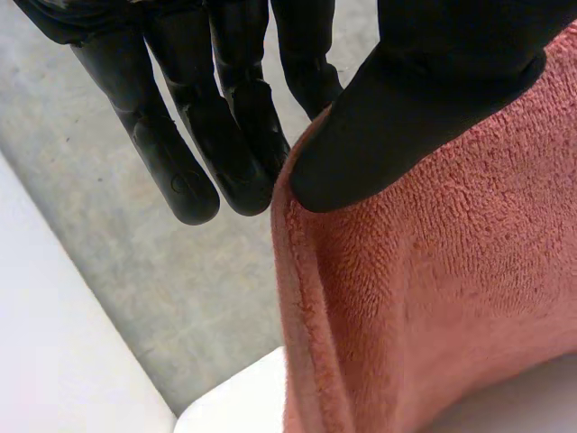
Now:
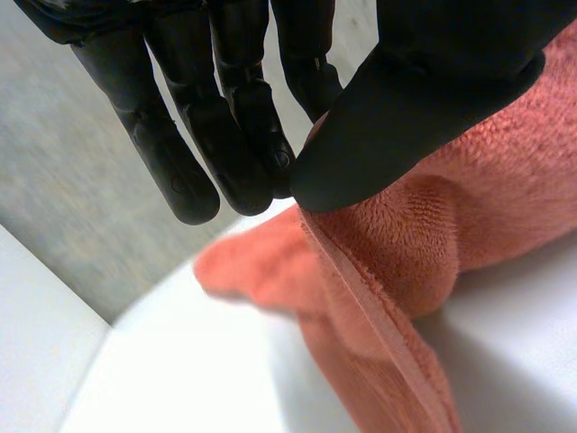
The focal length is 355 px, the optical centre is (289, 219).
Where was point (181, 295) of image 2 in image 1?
[247, 411]
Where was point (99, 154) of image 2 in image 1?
[193, 272]
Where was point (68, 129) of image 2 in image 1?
[174, 251]
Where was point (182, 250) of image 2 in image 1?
[245, 357]
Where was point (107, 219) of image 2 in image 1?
[189, 324]
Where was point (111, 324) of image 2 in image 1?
[177, 415]
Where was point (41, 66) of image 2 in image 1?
[164, 203]
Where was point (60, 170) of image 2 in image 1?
[162, 282]
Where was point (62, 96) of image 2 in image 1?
[175, 226]
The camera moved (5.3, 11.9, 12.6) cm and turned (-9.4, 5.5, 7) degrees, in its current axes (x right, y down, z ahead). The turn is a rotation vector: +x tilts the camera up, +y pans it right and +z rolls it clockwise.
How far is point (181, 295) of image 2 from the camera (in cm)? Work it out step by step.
Same point in image 1: (247, 411)
Lens distortion: small
Without the rotation = (247, 411) rotated by (9.4, -5.5, -7) degrees = (235, 349)
Parallax in x = 235 − 181 = 54 px
Pixels from centre = 235 − 289 = -54 px
Depth = (focal length × move right − pixels from centre × move ahead) / parallax = (355 × 5.3 − (-54) × 12.6) / 54 = (1881.5 − (-680.4)) / 54 = 2561.9 / 54 = 47.4 cm
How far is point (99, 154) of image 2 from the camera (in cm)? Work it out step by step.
Same point in image 1: (193, 272)
Lens distortion: small
Without the rotation = (193, 272) rotated by (9.4, -5.5, -7) degrees = (161, 228)
Parallax in y = 228 − 154 = 74 px
Pixels from centre = 228 − 219 = 9 px
Depth = (focal length × move down − pixels from centre × move ahead) / parallax = (355 × 11.9 − 9 × 12.6) / 74 = (4224.5 − 113.4) / 74 = 4111.1 / 74 = 55.6 cm
